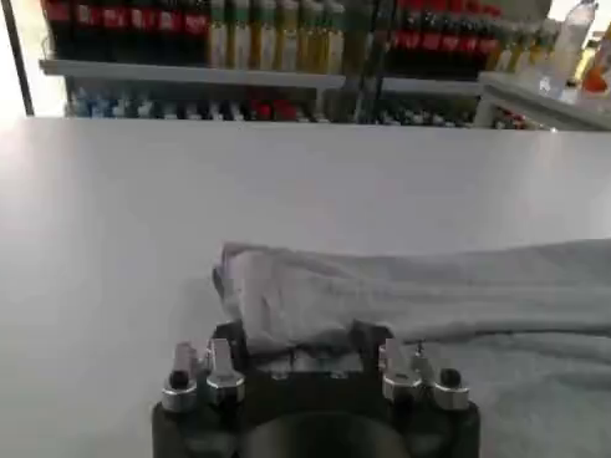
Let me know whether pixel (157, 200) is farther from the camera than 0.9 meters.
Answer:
no
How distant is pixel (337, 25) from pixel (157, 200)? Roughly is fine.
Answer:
1.1 meters
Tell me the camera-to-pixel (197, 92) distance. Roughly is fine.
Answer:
1.4 meters
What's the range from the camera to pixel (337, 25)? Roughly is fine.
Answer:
1.3 meters
